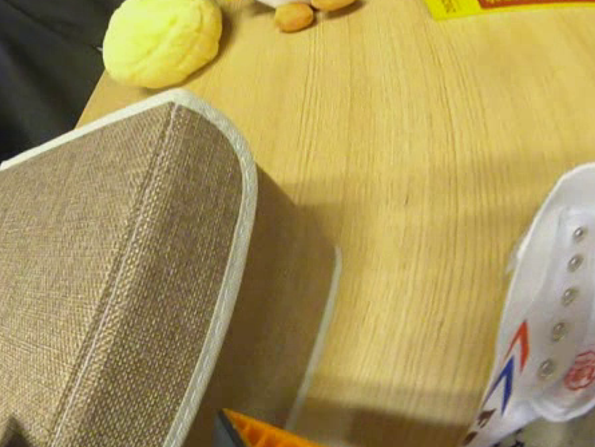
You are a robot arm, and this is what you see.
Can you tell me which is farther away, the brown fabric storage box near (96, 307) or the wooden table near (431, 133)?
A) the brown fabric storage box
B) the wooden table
B) the wooden table
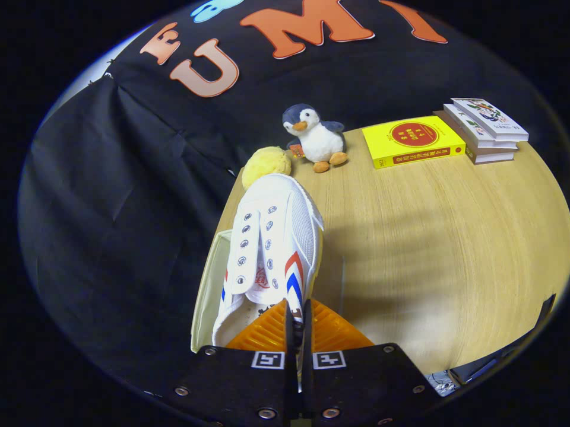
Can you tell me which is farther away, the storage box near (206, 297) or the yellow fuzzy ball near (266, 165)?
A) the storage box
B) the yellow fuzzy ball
B) the yellow fuzzy ball
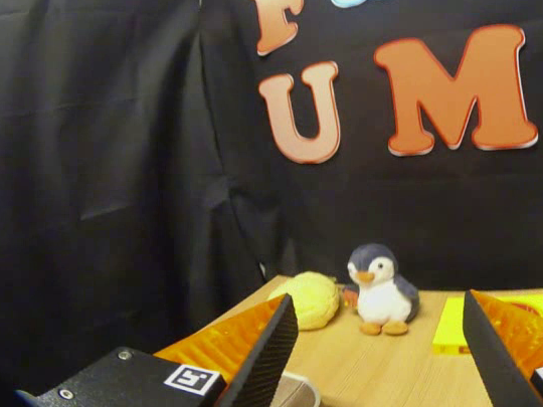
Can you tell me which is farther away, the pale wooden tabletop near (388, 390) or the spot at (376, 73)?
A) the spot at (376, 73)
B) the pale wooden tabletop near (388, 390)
A) the spot at (376, 73)
